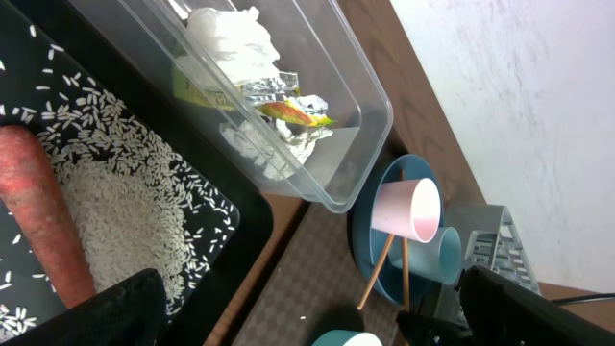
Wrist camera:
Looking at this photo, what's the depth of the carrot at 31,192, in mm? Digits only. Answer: 174
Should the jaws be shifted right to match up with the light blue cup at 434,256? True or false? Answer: True
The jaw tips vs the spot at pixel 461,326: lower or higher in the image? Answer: Higher
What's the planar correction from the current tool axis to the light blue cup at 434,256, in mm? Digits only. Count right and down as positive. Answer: (158, 194)
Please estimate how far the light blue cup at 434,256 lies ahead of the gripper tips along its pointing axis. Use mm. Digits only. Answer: 237
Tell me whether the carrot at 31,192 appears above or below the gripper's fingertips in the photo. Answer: Above
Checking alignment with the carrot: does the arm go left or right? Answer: left
